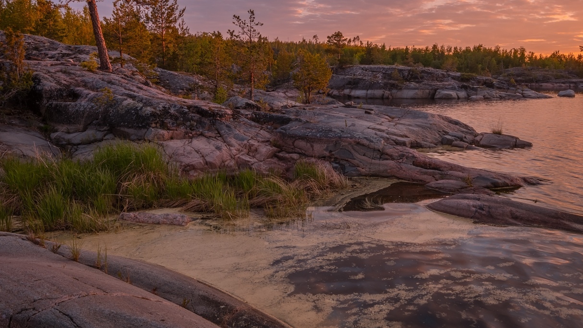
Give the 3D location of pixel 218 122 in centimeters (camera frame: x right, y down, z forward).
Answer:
(-215, -125, 1499)

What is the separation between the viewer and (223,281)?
19.7 feet

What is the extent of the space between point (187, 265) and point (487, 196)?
681 cm

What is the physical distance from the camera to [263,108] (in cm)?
2254

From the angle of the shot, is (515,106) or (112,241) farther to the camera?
(515,106)

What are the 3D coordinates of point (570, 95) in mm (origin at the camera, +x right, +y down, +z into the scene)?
(37781, -9149, 59513)

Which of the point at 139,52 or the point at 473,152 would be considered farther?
the point at 139,52

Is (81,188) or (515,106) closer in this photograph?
(81,188)

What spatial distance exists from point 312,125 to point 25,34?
20.1 metres

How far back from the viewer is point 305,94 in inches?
1575

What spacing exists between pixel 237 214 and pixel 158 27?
92.6ft

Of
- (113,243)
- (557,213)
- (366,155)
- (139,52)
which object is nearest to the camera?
(113,243)

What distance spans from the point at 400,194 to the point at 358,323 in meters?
6.91

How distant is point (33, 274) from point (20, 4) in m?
41.0

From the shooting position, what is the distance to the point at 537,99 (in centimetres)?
5544

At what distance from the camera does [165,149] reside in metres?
12.6

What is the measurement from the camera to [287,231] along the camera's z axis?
26.7 feet

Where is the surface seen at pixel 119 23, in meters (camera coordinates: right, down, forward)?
(-10.94, -9.09, 32.45)

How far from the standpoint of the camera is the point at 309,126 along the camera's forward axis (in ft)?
52.0

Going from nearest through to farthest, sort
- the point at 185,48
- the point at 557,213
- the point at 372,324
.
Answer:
the point at 372,324 → the point at 557,213 → the point at 185,48

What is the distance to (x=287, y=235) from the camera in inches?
310

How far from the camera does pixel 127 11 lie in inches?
1194

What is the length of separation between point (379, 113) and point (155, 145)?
14.9 meters
